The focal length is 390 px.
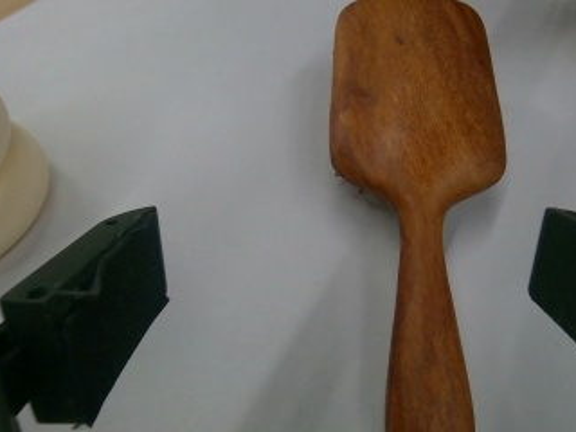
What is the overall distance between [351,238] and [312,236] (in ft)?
0.06

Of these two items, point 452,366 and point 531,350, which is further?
point 531,350

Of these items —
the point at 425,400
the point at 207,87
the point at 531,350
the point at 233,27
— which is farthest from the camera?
the point at 233,27

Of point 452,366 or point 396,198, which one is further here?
point 396,198

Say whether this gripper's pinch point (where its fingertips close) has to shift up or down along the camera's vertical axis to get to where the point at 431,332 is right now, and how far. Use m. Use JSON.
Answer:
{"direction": "down", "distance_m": 0.041}

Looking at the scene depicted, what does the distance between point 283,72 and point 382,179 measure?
0.13 metres

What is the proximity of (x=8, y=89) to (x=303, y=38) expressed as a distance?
21.1 cm

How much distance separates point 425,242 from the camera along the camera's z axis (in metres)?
0.16

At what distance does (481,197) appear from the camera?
200 mm

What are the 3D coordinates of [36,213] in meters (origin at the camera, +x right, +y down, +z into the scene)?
(-0.128, -0.001, 0.205)

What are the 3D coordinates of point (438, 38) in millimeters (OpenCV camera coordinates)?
(78, -91, 197)

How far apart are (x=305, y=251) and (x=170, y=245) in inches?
2.67

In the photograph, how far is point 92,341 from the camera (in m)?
0.07

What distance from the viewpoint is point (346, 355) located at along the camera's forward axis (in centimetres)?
16.2

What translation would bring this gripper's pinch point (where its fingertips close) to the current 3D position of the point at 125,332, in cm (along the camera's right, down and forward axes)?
(-4.7, 2.1, -3.4)

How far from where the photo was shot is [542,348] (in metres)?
0.16

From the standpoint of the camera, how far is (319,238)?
0.636 feet

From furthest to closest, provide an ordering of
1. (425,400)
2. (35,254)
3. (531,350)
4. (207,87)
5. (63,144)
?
(207,87)
(63,144)
(35,254)
(531,350)
(425,400)

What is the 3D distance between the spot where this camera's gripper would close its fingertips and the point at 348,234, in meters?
0.09

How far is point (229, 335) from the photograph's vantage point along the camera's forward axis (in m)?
0.17

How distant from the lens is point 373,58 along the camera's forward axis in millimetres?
197

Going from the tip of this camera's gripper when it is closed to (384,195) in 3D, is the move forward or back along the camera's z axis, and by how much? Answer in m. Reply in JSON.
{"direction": "forward", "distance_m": 0.061}

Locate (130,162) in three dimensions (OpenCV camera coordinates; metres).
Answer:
(-0.092, -0.031, 0.232)

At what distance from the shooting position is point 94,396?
0.07 meters

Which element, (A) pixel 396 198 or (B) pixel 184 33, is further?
(B) pixel 184 33

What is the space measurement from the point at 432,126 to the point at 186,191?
0.13 metres
